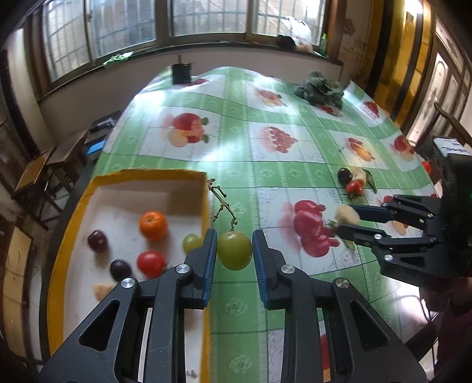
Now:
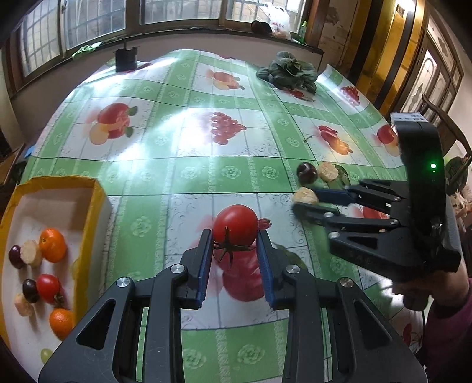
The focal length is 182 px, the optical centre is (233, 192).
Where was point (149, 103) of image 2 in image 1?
[216, 116]
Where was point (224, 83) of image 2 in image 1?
[270, 100]
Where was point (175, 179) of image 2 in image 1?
[256, 177]
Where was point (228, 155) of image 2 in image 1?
[290, 161]
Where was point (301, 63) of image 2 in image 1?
[329, 82]
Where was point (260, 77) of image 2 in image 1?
[296, 95]
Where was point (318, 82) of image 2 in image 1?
[343, 97]
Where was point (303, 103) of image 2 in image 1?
[334, 118]
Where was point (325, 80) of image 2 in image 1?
[349, 95]
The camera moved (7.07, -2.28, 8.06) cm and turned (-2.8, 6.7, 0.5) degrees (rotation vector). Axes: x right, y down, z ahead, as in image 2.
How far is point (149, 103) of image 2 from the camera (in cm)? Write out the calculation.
In image 1: (216, 116)
Lens distortion: too large to triangulate
Depth by eye ≈ 27.1 cm
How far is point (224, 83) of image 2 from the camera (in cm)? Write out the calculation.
In image 1: (270, 100)
Lens distortion: too large to triangulate
Depth by eye ≈ 37.7 cm
